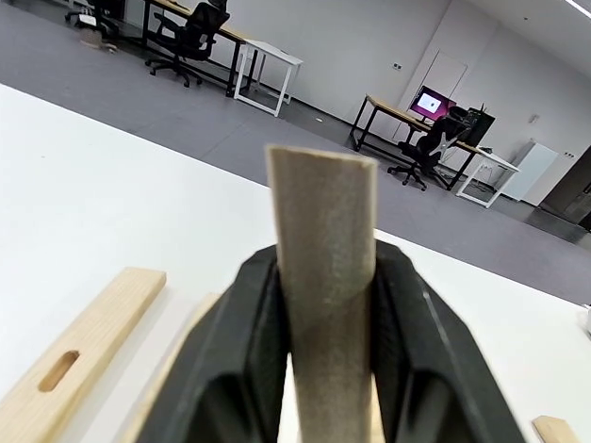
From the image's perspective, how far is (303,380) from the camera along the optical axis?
76 millimetres

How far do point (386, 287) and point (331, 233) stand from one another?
0.059ft

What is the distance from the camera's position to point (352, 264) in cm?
6.5

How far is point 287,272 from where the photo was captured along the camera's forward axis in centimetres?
6.7

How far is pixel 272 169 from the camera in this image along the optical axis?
0.210 ft

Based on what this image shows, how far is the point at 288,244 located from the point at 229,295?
1.7cm

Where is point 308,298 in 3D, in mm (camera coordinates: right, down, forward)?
(3, 19, 68)

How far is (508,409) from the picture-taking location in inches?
1.72

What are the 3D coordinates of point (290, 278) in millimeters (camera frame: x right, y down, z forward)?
(-1, 14, 68)

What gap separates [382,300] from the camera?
64 mm

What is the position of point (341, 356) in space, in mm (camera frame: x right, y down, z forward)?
(12, 35, 71)

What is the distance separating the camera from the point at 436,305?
58 mm

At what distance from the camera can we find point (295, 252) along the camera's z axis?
0.066m

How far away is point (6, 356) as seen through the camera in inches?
8.19

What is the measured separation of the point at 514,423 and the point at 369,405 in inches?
1.71
